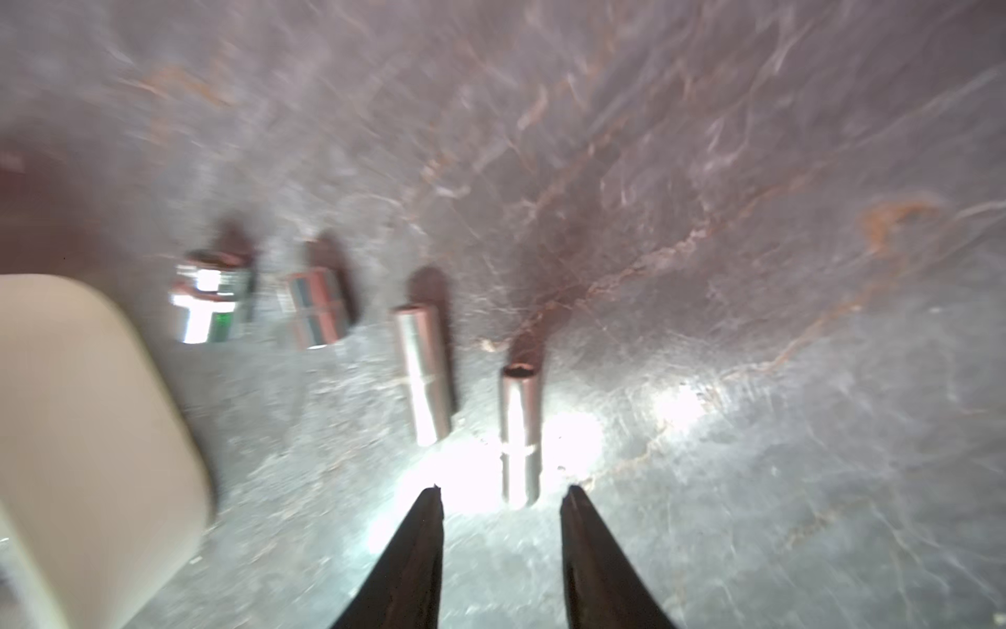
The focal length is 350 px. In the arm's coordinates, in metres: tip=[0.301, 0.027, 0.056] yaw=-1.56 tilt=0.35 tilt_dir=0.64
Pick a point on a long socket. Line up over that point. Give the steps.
Long socket: at (520, 431)
Going straight down, the gripper lands at: (517, 445)
Error right in the picture ≈ 0.001 m
Error up in the picture ≈ 0.005 m
Picture right, in the arm's axes = (cos(yaw), sin(yaw)) = (cos(-1.56), sin(-1.56)) = (0.011, -1.000)
Picture up, in the arm's axes = (-sin(yaw), cos(yaw)) = (1.000, 0.011)
Move = error right × picture right + error up × picture up = 0.001 × (0.011, -1.000) + 0.005 × (1.000, 0.011) = (0.005, -0.001) m
New position = tip + move = (0.301, 0.027) + (0.005, -0.001) = (0.306, 0.026) m
Length of the move = √(0.005² + (-0.001)²) = 0.005 m
Lined up already (within 0.02 m)? 0.005 < 0.02, so yes
